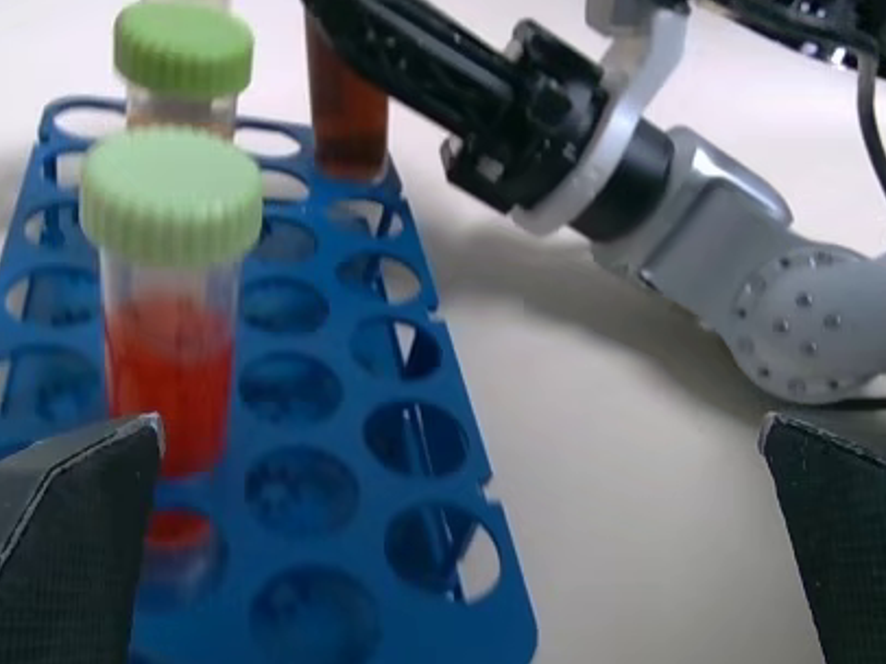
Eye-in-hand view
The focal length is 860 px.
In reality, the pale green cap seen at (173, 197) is 31mm wide.
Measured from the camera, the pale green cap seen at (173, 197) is 149mm away.
